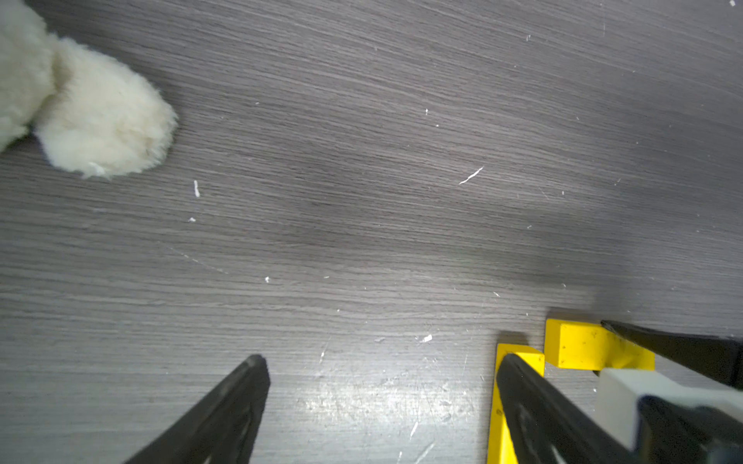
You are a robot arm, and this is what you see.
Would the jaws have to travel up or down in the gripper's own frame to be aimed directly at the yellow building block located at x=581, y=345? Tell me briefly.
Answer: It's down in the gripper's frame.
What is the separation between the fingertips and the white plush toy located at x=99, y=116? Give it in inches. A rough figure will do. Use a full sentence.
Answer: The white plush toy located at x=99, y=116 lies roughly 7 inches from the fingertips.
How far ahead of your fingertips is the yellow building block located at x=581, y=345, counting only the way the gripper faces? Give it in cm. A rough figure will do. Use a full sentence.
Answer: The remaining forward travel before the fingers are even with the yellow building block located at x=581, y=345 is 7 centimeters.
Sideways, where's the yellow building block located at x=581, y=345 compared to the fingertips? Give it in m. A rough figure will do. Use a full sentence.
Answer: In the left-right direction, the yellow building block located at x=581, y=345 is displaced from the claw by 0.15 meters right.
